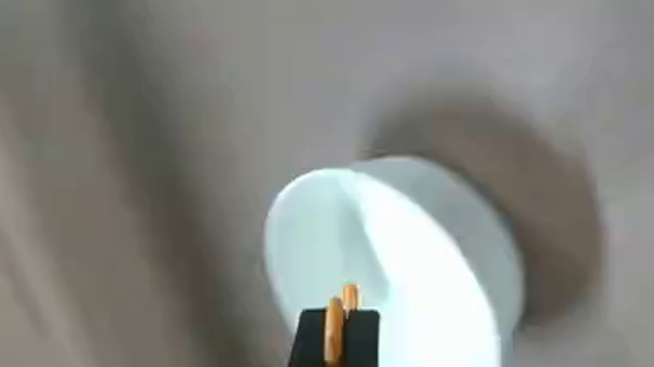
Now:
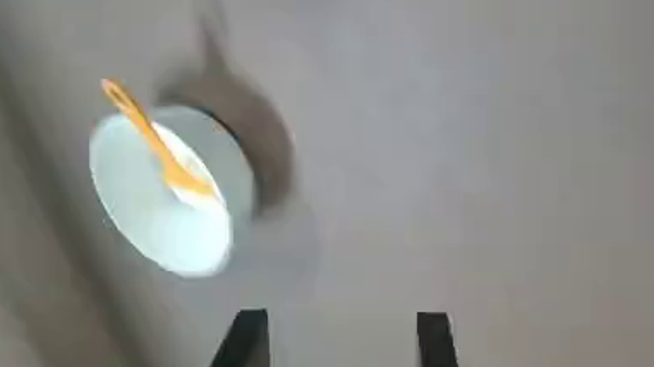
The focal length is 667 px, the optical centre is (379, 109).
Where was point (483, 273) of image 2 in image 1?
out of view
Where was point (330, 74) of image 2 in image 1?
out of view
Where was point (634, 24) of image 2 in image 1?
out of view
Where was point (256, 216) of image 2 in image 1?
[512, 337]
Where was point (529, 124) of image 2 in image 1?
out of view
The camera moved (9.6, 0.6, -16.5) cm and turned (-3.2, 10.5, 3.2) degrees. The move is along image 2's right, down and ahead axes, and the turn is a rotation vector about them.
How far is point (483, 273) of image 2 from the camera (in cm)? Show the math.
Same point in image 1: out of view, so can't triangulate
Depth ≈ 39.6 cm
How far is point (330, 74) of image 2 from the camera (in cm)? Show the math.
Same point in image 1: out of view, so can't triangulate
Depth ≈ 38.8 cm
